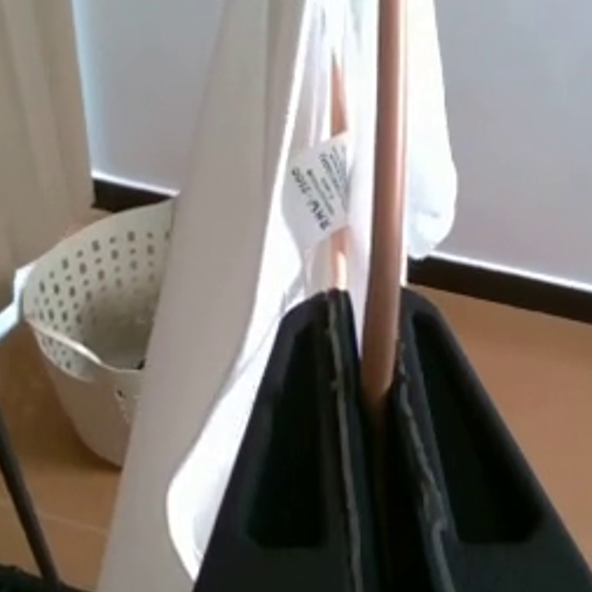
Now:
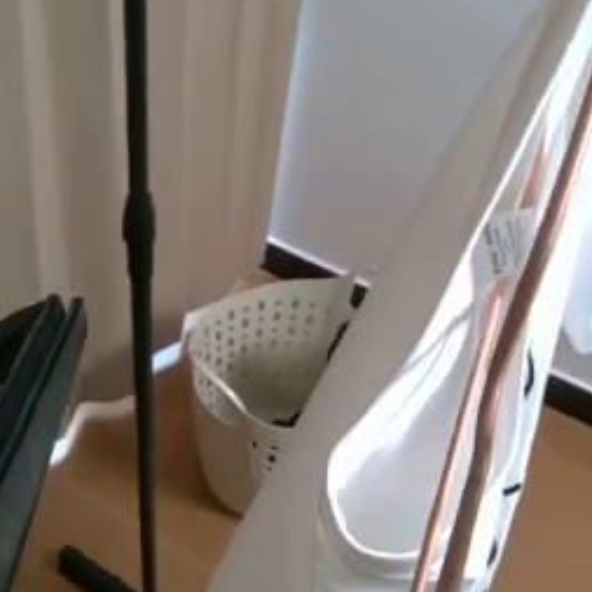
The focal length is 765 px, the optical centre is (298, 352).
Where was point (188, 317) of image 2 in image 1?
[18, 275]
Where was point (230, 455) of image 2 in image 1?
[99, 411]
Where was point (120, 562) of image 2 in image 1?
[11, 550]
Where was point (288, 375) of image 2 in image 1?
[144, 314]
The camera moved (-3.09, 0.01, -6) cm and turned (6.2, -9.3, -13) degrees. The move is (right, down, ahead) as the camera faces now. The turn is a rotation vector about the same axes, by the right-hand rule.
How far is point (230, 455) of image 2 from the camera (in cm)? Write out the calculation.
Same point in image 1: (99, 411)
Lens distortion: small
With the camera's turn undone = (99, 411) rotated by (-6.2, 9.3, 13) degrees = (208, 460)
Shift in x = 208 - 230 = -22 px
Pixels from centre = 208 - 298 = -90 px
Depth = (focal length * move right - pixels from centre * move ahead) / shift = (765 * (-3.09) - (-90) * (-6)) / (-22) = (-2363.85 - 540) / (-22) = -2903.85 / (-22) = 132.0 cm
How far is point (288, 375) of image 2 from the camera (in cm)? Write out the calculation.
Same point in image 1: (144, 314)
Lens distortion: small
With the camera's turn undone = (144, 314) rotated by (-6.2, 9.3, 13) degrees = (272, 377)
Shift in x = 272 - 288 = -16 px
Pixels from centre = 272 - 298 = -26 px
Depth = (focal length * move right - pixels from centre * move ahead) / shift = (765 * (-3.09) - (-26) * (-6)) / (-16) = (-2363.85 - 156) / (-16) = -2519.85 / (-16) = 157.5 cm
